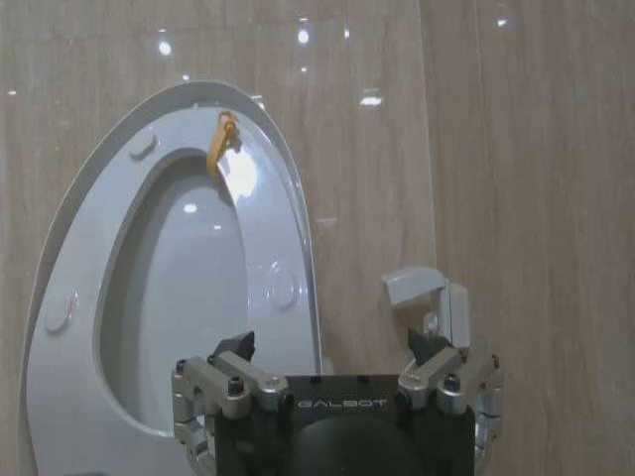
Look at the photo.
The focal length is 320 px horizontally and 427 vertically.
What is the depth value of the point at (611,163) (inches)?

13.8

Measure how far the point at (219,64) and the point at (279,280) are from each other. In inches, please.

21.3

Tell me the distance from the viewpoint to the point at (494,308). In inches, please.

23.4

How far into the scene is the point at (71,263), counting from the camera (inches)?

17.0

